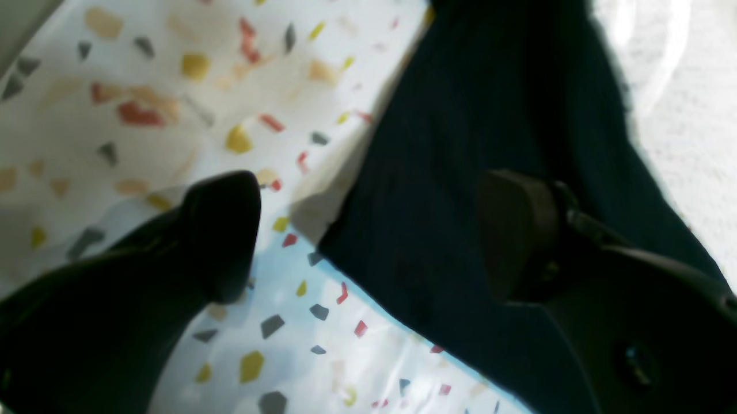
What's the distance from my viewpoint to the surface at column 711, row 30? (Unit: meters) 0.361 meters.
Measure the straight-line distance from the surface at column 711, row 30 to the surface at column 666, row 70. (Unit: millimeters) 126 millimeters.
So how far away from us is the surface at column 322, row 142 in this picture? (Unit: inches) 6.8 inches.
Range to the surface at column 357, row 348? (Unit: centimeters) 17.6 centimeters.
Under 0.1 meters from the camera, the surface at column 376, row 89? No.
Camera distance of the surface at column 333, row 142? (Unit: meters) 0.174 meters.
